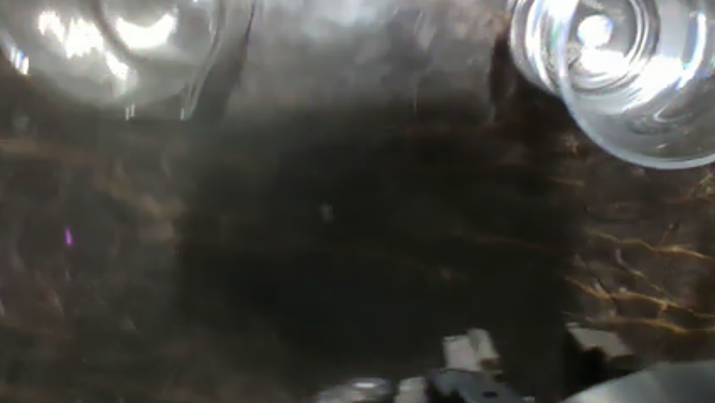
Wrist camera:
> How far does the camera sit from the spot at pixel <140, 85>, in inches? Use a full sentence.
Relative to the camera, the spot at pixel <140, 85> sits at a depth of 12.7 inches.
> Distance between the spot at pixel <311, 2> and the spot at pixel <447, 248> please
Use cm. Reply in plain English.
Straight-line distance, the spot at pixel <311, 2> to the spot at pixel <447, 248>: 15.4 centimeters.
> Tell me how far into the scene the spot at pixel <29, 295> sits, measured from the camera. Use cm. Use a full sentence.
The distance from the camera to the spot at pixel <29, 295> is 43.4 centimeters.
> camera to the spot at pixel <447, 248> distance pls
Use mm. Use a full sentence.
The range from the camera to the spot at pixel <447, 248> is 430 millimeters.
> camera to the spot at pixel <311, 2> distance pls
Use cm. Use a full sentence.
The range from the camera to the spot at pixel <311, 2> is 39.2 centimeters.
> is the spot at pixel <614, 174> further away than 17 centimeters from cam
Yes.
